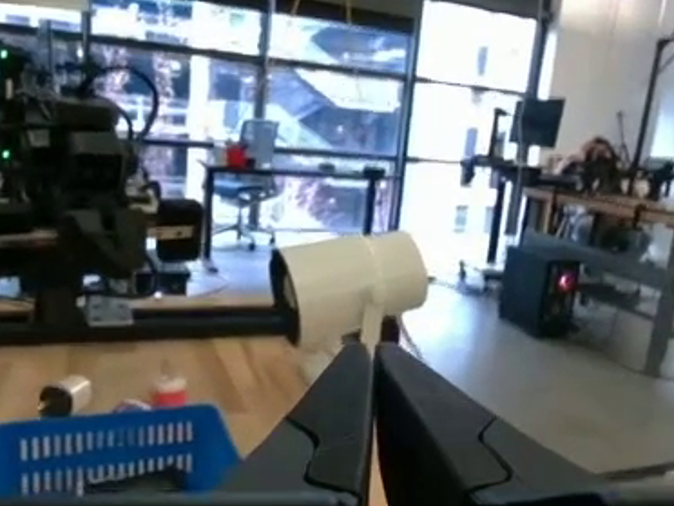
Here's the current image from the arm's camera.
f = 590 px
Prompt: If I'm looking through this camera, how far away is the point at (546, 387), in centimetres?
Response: 279

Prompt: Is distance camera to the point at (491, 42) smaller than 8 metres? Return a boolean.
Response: True

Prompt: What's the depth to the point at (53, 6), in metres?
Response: 3.67

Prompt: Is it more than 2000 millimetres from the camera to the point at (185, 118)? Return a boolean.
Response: True

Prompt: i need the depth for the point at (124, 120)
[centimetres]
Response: 59

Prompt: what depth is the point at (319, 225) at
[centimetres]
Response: 465

